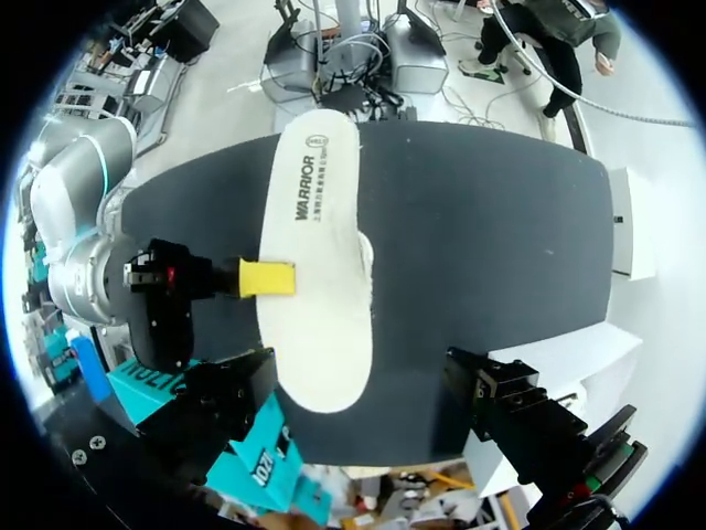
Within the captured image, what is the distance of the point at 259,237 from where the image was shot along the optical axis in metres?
0.329

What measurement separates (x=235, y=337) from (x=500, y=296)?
45.1cm

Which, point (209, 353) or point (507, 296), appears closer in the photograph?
point (507, 296)

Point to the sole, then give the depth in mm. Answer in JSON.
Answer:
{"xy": [316, 254], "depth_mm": 162}

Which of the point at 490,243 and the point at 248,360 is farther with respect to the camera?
the point at 490,243

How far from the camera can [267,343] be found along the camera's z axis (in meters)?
0.160

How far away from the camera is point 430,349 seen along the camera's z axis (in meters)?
0.343

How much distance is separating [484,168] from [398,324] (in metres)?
0.274

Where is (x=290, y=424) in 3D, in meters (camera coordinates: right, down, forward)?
(-0.140, 0.310, 0.385)

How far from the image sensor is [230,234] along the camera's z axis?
1.087 feet

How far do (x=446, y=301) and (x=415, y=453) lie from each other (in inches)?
13.95

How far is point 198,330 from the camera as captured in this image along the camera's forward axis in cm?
36.4

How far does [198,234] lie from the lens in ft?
1.099

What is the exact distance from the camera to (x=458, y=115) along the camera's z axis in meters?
0.928

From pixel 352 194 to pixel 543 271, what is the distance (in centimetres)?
35.9

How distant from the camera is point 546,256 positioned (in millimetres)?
308

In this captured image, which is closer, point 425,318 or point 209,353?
point 425,318

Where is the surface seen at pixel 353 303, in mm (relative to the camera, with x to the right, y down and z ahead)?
(-4, 22, 165)
